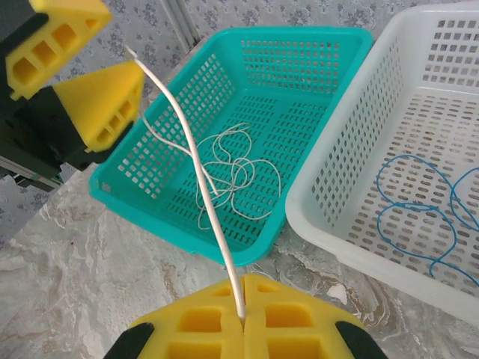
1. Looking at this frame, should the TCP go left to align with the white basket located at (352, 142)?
No
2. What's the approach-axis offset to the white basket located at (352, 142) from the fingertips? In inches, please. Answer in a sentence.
Depth-wise, along the approach, the white basket located at (352, 142) lies in front of the fingers by 9.6 inches.
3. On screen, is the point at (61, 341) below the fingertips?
Yes.
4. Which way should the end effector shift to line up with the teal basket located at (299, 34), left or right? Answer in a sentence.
Aligning the TCP with the teal basket located at (299, 34) requires a shift to the right.
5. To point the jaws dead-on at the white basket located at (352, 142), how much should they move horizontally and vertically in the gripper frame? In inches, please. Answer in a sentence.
The alignment correction needed for the white basket located at (352, 142) in gripper coordinates is 4.9 inches to the right and 1.2 inches down.
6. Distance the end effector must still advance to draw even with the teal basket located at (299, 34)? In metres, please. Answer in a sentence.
The approach-axis offset between the TCP and the teal basket located at (299, 34) is 0.403 metres.
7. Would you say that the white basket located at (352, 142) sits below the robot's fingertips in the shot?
No.
